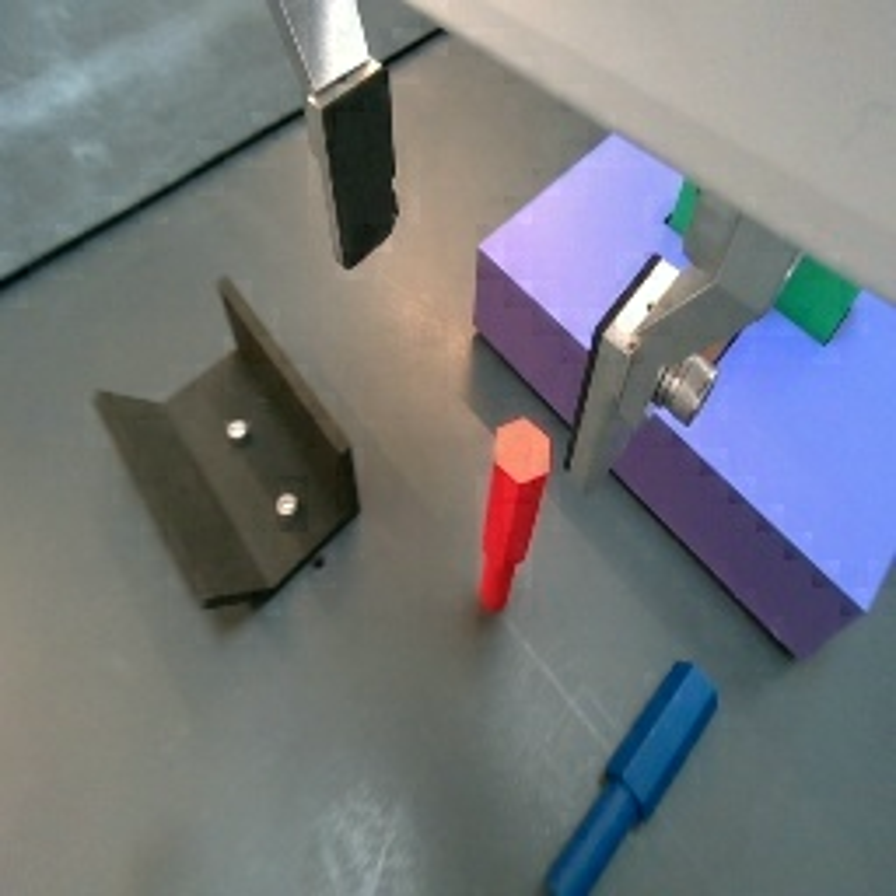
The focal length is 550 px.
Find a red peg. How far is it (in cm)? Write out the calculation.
Position in the image: (519, 467)
Opposite edges: (489, 513), (535, 519)
Span in pixels = √((535 − 489)² + (519 − 513)²) = 46 px
Real span ≈ 1.8 cm
Depth = focal length × real span / span in pixels = 550 × 1.8 / 46 = 21.5 cm
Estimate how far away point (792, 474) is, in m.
0.255
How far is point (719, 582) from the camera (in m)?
0.289
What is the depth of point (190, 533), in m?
0.262
